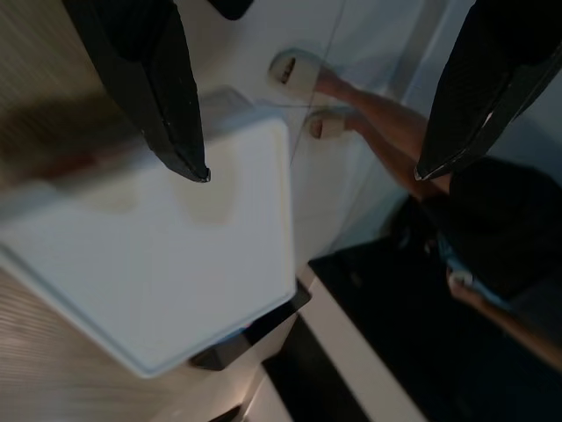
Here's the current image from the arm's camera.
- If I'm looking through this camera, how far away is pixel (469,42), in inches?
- 3.1in
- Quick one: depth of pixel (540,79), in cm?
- 6.8cm
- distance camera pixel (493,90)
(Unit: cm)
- 7.2cm
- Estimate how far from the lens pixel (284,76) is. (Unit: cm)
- 105.5cm
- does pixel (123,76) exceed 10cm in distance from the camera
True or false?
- false
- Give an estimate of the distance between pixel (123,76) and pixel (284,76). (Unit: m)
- 1.067m
